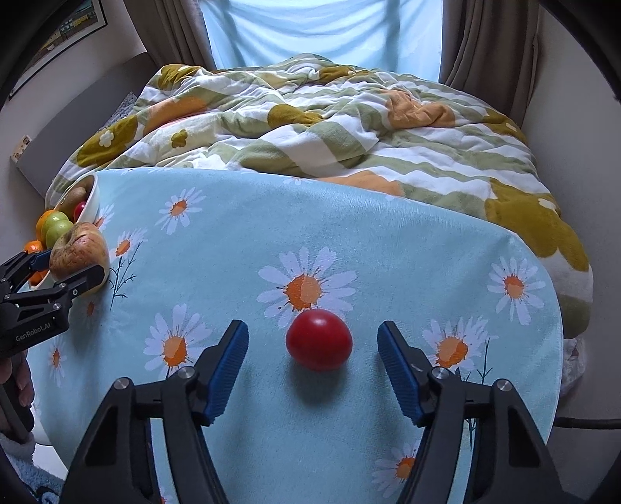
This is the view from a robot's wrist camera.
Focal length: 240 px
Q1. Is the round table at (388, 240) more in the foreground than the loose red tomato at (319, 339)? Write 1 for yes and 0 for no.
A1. 0

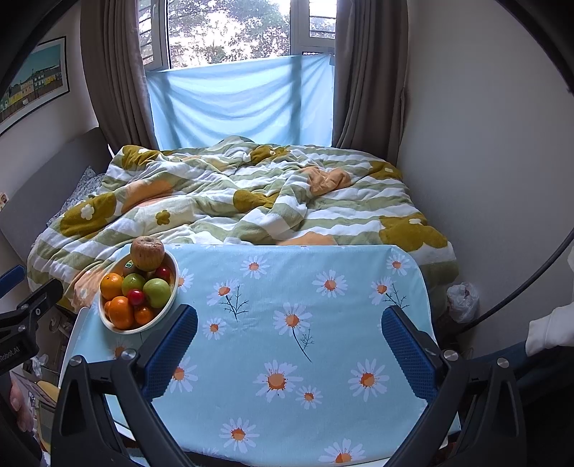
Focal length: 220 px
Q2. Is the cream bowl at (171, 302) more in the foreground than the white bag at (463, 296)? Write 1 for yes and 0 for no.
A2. 1

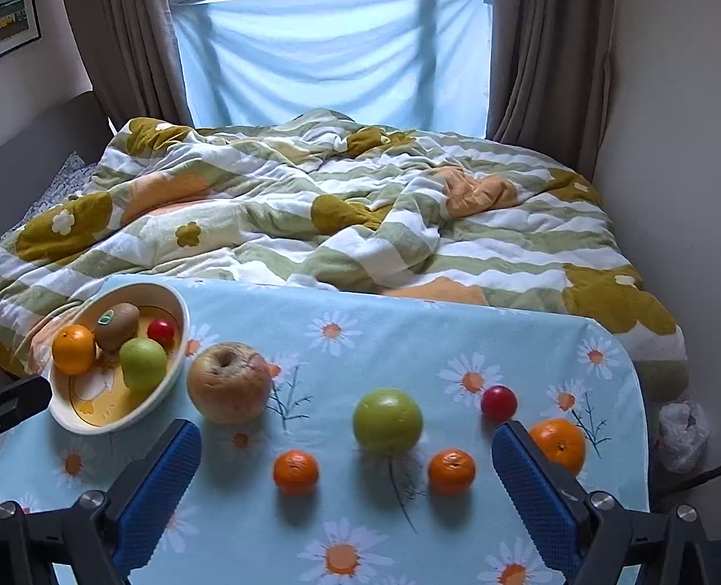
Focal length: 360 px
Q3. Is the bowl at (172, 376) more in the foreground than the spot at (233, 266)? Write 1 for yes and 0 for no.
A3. 1

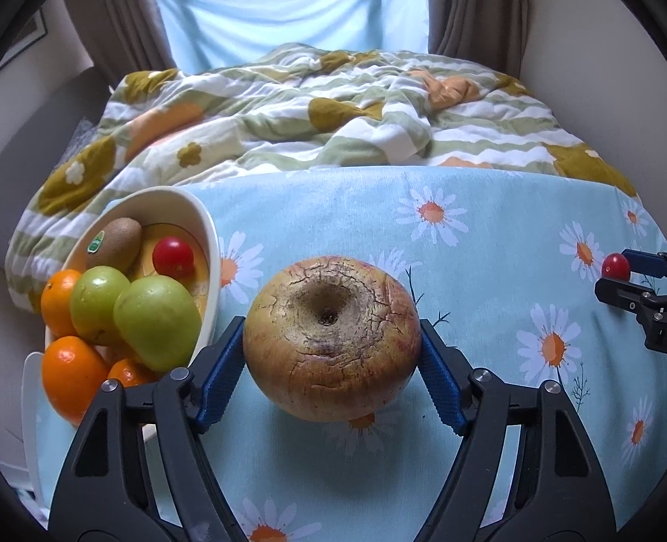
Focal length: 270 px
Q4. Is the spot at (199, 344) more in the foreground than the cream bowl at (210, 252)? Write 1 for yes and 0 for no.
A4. 1

